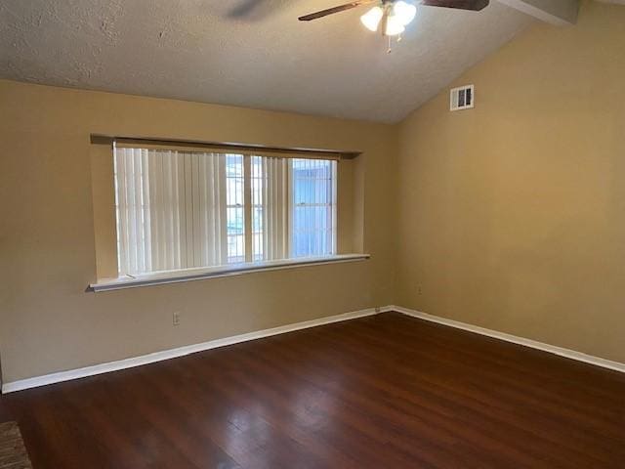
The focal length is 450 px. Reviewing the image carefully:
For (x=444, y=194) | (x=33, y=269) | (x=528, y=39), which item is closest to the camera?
(x=33, y=269)

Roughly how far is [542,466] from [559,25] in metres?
3.48

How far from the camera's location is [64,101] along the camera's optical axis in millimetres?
3408

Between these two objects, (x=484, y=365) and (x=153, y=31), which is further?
(x=484, y=365)

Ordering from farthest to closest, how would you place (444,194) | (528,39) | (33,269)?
(444,194) > (528,39) > (33,269)

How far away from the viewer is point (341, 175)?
5.30m

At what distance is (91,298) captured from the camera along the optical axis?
3605 mm

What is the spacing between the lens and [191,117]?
13.1ft

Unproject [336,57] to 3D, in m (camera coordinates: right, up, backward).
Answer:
(0.20, 1.51, -3.88)

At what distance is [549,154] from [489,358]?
1876 mm

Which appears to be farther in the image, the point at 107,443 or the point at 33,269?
the point at 33,269

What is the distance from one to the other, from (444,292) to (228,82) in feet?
10.3

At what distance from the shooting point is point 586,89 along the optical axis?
12.4 ft

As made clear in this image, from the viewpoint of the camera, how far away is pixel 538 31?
4.06m

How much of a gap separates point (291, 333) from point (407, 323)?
1.33 metres

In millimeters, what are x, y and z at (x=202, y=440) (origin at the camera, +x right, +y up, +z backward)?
(-641, -1199, -2650)

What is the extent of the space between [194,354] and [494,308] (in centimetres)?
295

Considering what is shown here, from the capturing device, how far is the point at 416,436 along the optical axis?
8.87ft

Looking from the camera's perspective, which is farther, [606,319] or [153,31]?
[606,319]

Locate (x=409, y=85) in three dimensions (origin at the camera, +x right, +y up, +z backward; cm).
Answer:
(99, 152, -464)

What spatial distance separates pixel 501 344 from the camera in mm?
4352

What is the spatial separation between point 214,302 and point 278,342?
0.73m

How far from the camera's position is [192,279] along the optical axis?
4129mm
